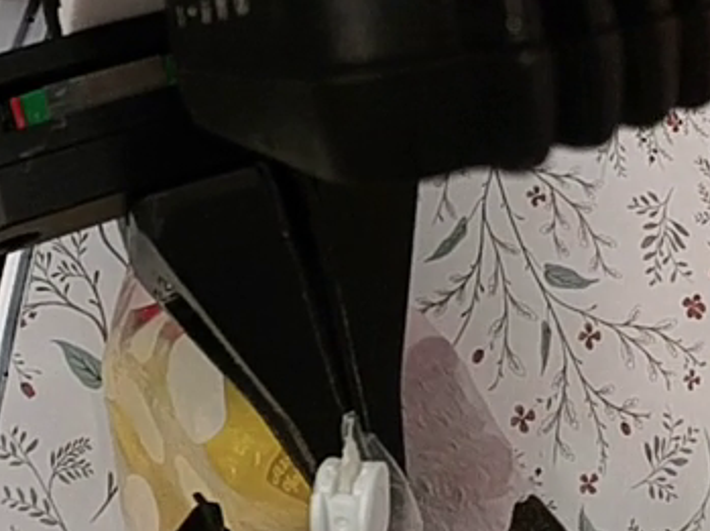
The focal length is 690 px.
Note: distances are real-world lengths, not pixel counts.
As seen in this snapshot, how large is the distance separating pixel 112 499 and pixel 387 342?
25.2 cm

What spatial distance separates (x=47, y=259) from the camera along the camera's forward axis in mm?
337

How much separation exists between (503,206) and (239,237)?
1.002 feet

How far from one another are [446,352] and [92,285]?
0.186 meters

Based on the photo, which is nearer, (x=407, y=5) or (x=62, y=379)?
(x=407, y=5)

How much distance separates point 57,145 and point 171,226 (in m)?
0.021

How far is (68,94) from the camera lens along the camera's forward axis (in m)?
0.094

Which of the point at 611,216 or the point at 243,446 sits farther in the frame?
the point at 611,216

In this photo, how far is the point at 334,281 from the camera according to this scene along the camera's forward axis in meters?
0.112

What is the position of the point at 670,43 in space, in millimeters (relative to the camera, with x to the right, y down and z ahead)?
(18, -12, 36)

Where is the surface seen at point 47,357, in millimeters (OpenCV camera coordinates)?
(-154, 49, 325)

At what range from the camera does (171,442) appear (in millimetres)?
199

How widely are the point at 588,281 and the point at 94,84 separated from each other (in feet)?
1.120

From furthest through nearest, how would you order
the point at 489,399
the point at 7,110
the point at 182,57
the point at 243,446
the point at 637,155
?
the point at 637,155 > the point at 489,399 > the point at 243,446 > the point at 7,110 > the point at 182,57

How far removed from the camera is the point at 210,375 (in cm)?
18.1

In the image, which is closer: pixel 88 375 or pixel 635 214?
pixel 88 375

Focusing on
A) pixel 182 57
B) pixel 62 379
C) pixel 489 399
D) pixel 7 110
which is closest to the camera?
pixel 182 57

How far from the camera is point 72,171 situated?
9.3 cm

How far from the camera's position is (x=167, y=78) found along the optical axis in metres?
0.099

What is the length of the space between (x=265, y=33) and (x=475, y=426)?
0.327 meters

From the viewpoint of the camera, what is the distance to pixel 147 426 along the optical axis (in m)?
0.217

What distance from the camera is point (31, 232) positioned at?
0.097m

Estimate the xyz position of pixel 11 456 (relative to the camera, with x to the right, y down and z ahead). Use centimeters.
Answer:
(-16.9, 9.9, 30.9)
